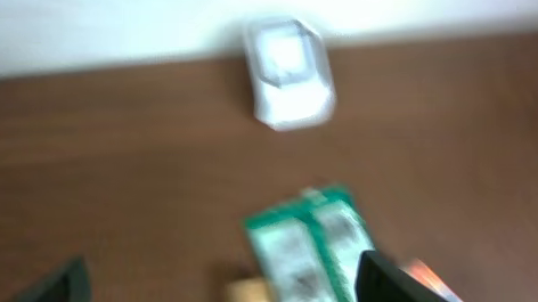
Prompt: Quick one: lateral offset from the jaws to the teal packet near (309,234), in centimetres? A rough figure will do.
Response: 10 to the right

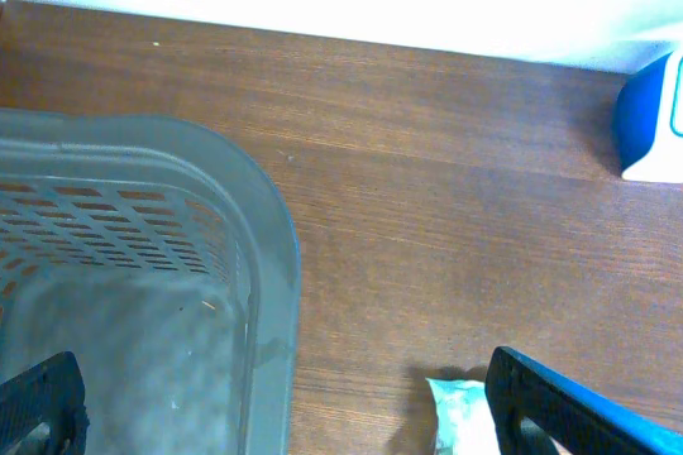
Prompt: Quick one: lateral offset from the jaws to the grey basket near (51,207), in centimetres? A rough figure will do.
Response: 14 to the left

